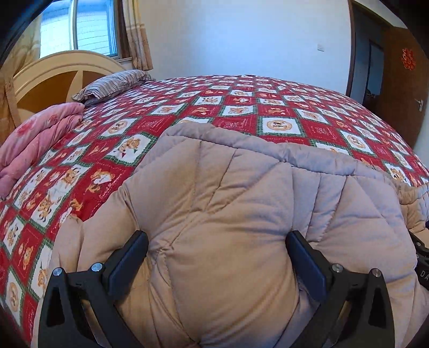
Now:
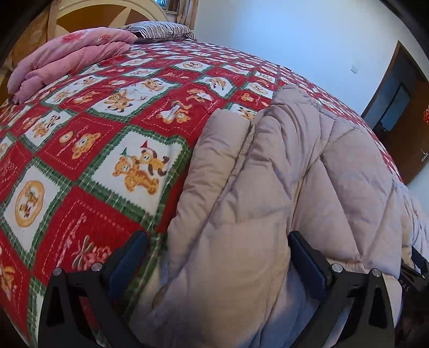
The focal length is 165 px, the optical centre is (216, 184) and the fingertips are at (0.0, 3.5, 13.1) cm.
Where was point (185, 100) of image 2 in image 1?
[83, 194]
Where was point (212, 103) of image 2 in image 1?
[110, 185]
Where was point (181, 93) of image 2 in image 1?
[83, 183]
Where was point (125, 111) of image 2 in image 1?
[46, 220]
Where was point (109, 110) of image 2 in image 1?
[39, 219]
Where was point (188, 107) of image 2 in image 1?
[80, 206]
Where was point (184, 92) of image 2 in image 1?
[87, 179]
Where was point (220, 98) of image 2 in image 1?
[126, 169]
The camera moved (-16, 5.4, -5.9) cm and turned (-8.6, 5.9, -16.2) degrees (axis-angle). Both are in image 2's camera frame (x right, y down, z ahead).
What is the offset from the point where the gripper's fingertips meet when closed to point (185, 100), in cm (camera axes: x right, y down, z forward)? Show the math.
In image 1: (83, 194)
Lens distortion: too large to triangulate
Depth by eye: about 21.9 cm
Right of the camera: about -4.5 cm
Down from the camera: about -12.4 cm
Offset = (right, down, depth) - fingertips = (-4.5, -12.4, 21.9) - (0.0, 3.5, 13.1) = (-4.5, -15.9, 8.8) cm
Between the fingers? no
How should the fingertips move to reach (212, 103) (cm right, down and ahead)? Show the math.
In image 1: (110, 185)
Lens distortion: too large to triangulate
Depth by eye: about 24.1 cm
Right of the camera: about -0.5 cm
Down from the camera: about -12.9 cm
Offset = (right, down, depth) - fingertips = (-0.5, -12.9, 24.1) - (0.0, 3.5, 13.1) = (-0.5, -16.4, 11.0) cm
Between the fingers? no
